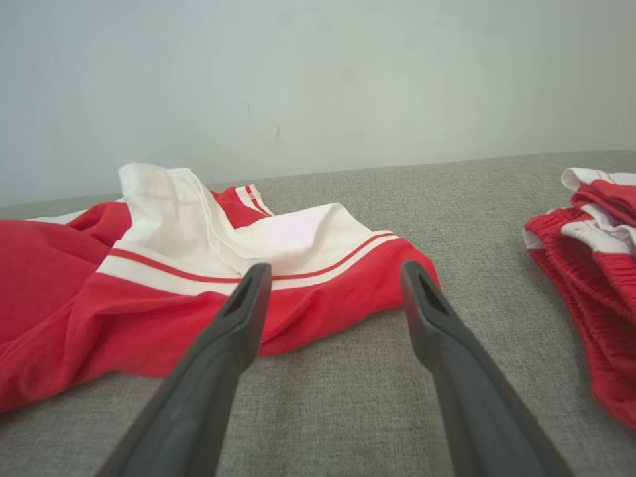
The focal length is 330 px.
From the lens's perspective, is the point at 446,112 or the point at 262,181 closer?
the point at 262,181

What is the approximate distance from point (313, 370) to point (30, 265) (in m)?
0.141

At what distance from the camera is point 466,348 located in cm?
6.8

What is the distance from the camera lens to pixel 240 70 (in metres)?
0.410

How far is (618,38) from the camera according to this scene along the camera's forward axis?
34.3cm

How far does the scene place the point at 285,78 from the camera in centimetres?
41.1

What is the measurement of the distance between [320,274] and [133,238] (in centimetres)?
9.2

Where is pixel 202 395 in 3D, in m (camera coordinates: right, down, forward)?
(-0.023, 0.031, 0.066)

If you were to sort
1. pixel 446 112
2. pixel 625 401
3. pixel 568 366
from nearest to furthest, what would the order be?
1. pixel 625 401
2. pixel 568 366
3. pixel 446 112

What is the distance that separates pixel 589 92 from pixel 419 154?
0.751ft

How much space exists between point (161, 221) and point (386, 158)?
356 millimetres

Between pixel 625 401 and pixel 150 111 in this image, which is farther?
pixel 150 111

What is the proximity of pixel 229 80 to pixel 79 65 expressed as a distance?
189 millimetres

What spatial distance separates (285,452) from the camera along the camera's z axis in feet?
0.401

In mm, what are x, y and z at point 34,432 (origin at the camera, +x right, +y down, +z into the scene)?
(-119, 81, 140)

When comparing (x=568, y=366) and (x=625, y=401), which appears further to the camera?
(x=568, y=366)

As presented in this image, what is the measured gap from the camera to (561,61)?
0.366 meters

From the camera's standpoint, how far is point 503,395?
58 mm

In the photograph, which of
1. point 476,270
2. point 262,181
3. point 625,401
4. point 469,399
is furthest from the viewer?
point 262,181

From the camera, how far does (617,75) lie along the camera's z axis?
1.200ft

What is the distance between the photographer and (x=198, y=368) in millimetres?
70

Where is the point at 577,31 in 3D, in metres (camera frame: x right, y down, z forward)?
(0.305, -0.245, 0.346)

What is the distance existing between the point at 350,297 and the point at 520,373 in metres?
0.079
